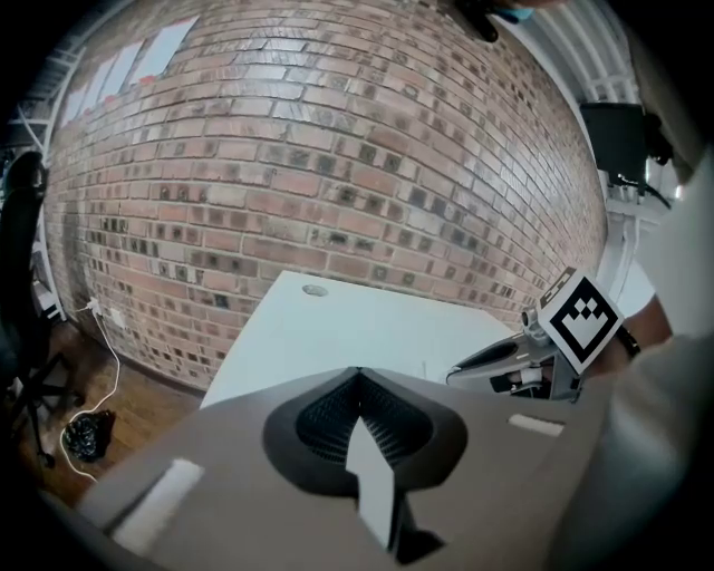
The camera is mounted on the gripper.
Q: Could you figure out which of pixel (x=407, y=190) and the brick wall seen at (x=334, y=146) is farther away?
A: Pixel (x=407, y=190) is the farther one.
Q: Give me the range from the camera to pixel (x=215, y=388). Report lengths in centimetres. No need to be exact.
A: About 11 centimetres.
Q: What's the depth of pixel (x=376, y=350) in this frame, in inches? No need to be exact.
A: Approximately 10 inches.
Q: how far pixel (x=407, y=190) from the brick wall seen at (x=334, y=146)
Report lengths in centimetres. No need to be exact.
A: ~22 centimetres
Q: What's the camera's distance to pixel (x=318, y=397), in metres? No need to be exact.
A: Depth: 0.06 metres.
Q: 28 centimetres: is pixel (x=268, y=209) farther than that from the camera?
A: yes
